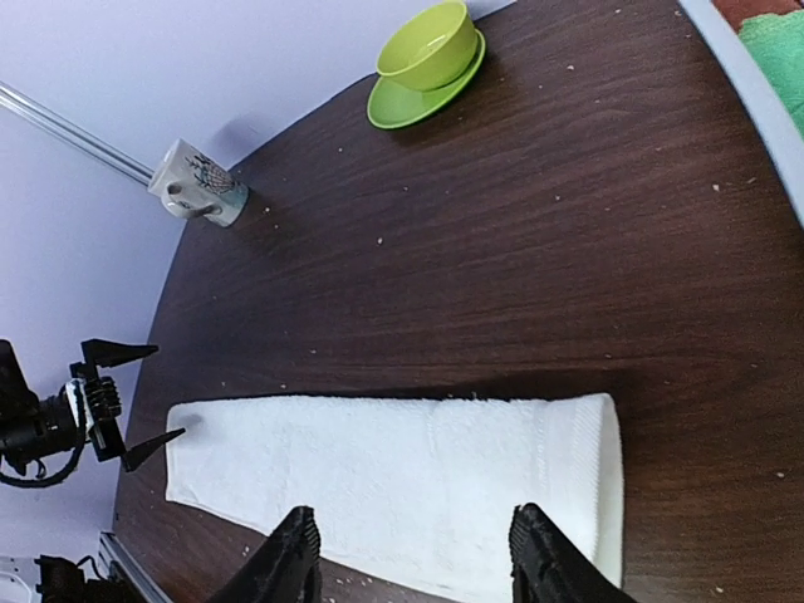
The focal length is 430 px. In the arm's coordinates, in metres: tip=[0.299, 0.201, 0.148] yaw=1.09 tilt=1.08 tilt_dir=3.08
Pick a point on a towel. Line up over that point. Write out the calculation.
Towel: pixel (415, 484)
Spot straight below the gripper: (568, 514)
Error right in the image ≈ -0.101 m
Error up in the image ≈ 0.027 m
Image right, in the arm's axes = (cos(yaw), sin(yaw)) = (cos(1.09), sin(1.09)) = (0.462, 0.887)
Image up, in the arm's axes = (-sin(yaw), cos(yaw)) = (-0.887, 0.462)
Move = error right × image right + error up × image up = -0.101 × (0.462, 0.887) + 0.027 × (-0.887, 0.462) = (-0.071, -0.077) m
Goal = tip + move = (0.299, 0.201) + (-0.071, -0.077) = (0.228, 0.124) m
Length of the move = √((-0.071)² + (-0.077)²) = 0.105 m
Lined up already (within 0.02 m)? 0.105 ≥ 0.02, so no
